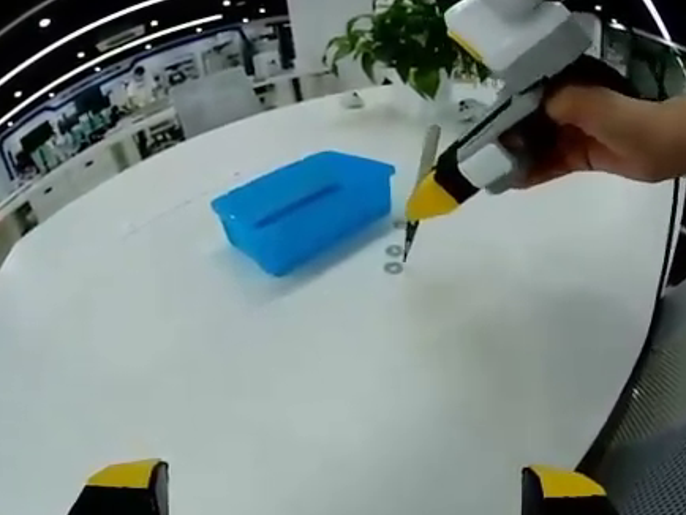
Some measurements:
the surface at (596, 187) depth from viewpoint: 15.4 in
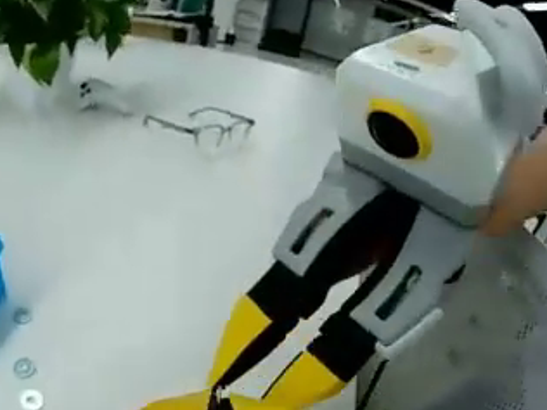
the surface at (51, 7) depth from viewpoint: 15.5 in
